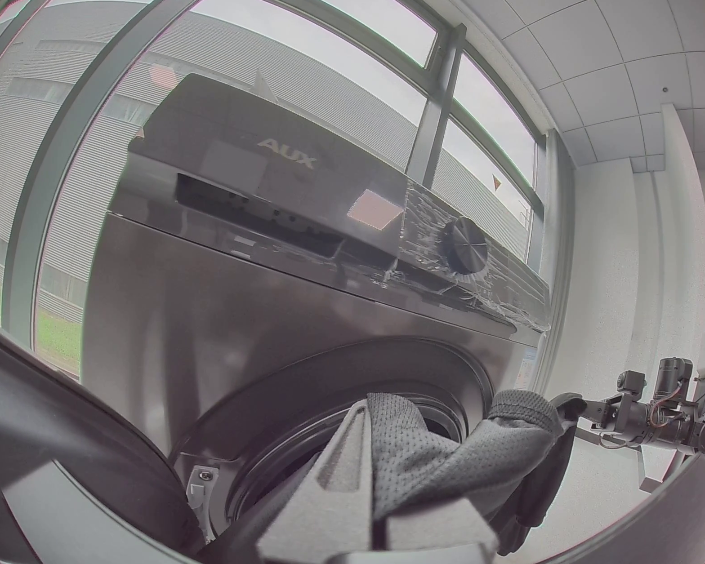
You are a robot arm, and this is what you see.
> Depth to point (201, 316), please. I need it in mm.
142 millimetres
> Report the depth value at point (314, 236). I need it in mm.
166 millimetres
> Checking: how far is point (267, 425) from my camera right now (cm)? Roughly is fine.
17 centimetres
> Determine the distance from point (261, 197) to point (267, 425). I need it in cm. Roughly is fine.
18 centimetres
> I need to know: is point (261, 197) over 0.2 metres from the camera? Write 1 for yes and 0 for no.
0
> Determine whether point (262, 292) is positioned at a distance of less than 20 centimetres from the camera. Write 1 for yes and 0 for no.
1
